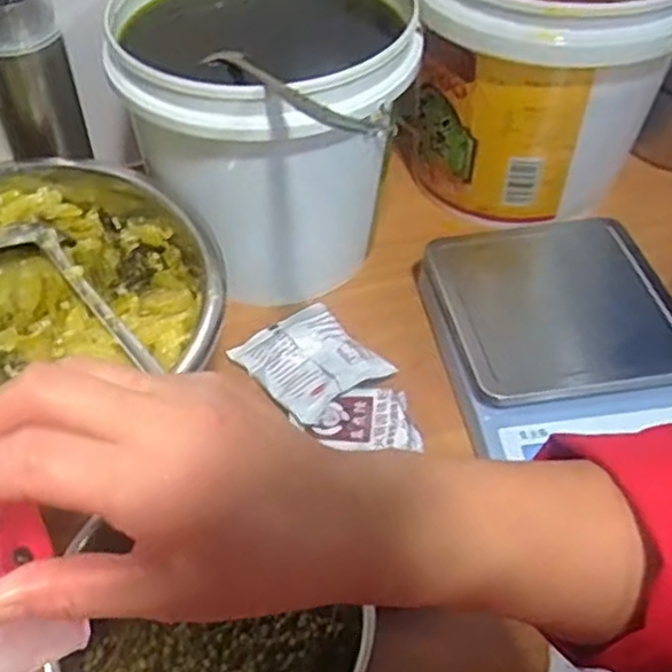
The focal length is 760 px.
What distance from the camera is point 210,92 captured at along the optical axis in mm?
457

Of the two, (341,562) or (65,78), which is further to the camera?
(65,78)

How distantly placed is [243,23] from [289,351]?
1.188 feet

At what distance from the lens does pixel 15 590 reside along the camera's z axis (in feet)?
0.70

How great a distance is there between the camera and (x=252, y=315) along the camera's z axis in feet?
1.90

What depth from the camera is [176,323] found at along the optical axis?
17.36 inches

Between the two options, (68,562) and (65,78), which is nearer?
(68,562)

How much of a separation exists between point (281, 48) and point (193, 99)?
0.28 meters

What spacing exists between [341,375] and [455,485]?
0.881 ft

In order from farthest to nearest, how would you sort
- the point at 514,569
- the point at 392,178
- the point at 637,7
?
1. the point at 392,178
2. the point at 637,7
3. the point at 514,569

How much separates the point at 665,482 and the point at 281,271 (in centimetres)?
33.7

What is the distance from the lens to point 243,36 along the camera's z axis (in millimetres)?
728

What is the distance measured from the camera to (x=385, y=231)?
735 mm

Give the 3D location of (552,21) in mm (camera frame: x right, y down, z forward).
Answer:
(140, -207, 519)

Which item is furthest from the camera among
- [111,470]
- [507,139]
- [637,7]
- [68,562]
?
[507,139]

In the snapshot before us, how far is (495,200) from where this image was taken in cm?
64.0

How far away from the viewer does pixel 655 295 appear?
556mm

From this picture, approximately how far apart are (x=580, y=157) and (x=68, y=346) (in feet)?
1.46

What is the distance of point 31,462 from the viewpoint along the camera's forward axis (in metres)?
0.19

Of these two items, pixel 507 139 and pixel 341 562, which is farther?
pixel 507 139

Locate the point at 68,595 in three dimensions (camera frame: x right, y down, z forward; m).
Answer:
(-0.078, 0.075, 0.214)

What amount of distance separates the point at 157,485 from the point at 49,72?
452 mm

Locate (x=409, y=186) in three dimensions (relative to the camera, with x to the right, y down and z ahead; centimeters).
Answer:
(6.5, -13.5, 69.9)
